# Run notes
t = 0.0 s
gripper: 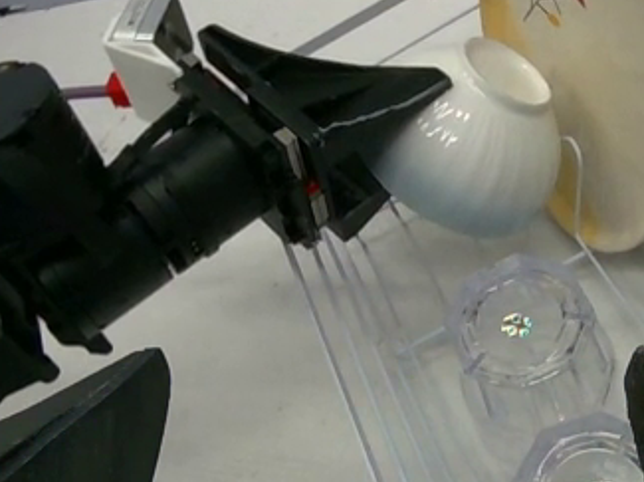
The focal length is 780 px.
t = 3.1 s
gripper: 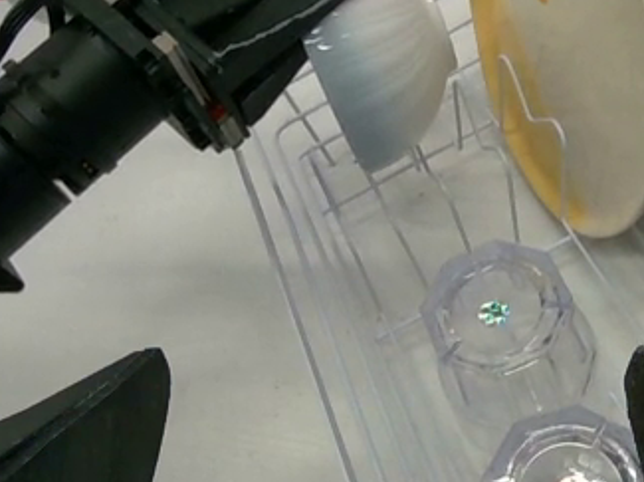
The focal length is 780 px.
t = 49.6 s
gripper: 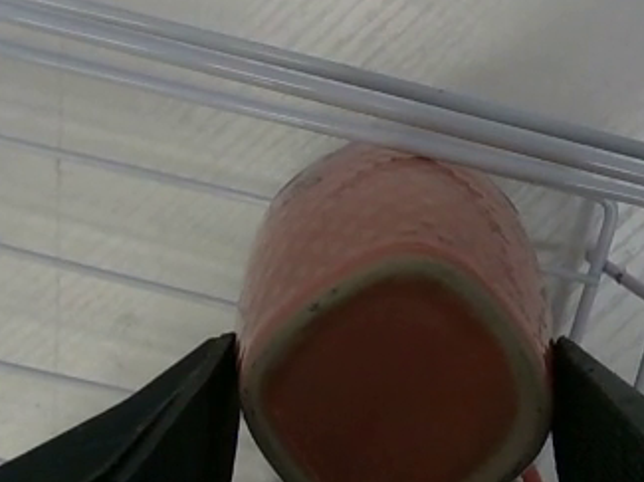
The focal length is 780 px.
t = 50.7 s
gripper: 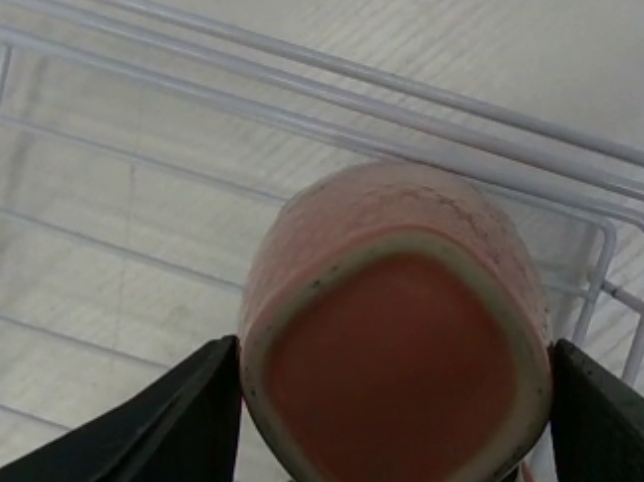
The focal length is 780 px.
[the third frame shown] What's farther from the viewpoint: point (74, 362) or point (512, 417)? Point (74, 362)
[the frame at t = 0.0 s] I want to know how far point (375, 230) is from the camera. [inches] 21.9 in
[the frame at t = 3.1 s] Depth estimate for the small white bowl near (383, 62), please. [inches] 13.8 in
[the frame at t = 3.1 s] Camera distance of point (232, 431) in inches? 19.5 in
